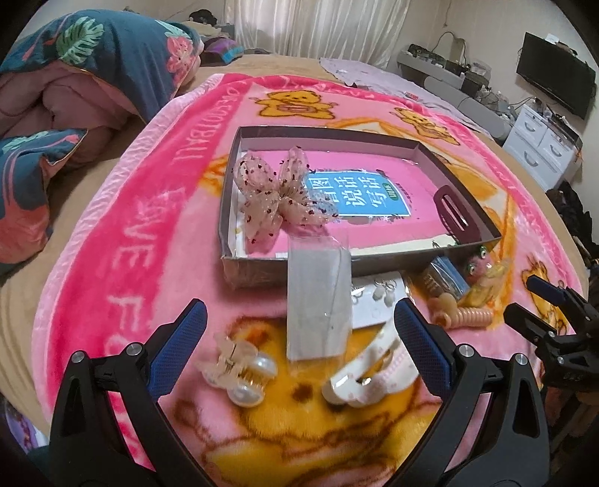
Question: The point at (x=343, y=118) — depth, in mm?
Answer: 431 mm.

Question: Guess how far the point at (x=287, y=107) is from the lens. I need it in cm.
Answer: 44.2 cm.

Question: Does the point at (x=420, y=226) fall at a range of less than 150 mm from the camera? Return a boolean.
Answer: False

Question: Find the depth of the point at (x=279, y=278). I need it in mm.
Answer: 163 mm.

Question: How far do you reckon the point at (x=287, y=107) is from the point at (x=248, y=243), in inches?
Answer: 15.0 in.

